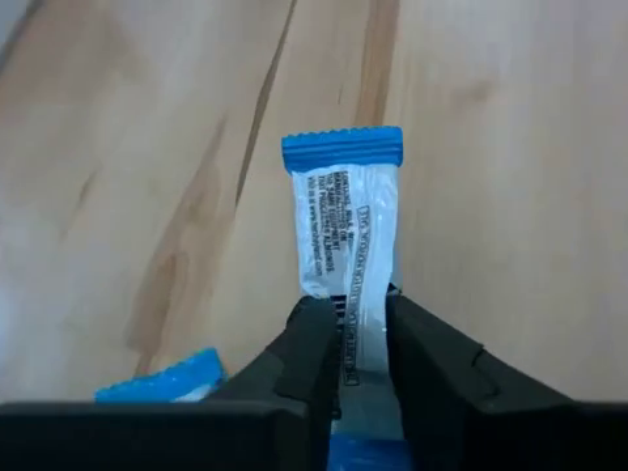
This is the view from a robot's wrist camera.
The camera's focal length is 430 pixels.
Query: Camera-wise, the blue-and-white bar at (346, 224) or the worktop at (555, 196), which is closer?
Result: the blue-and-white bar
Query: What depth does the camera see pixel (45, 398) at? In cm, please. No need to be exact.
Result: 12 centimeters
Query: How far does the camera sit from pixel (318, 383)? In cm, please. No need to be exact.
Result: 6 centimeters
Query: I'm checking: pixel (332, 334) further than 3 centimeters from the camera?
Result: yes
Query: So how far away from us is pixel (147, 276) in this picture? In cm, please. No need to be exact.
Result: 13 centimeters
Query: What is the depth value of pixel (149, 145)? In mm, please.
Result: 157 millimeters
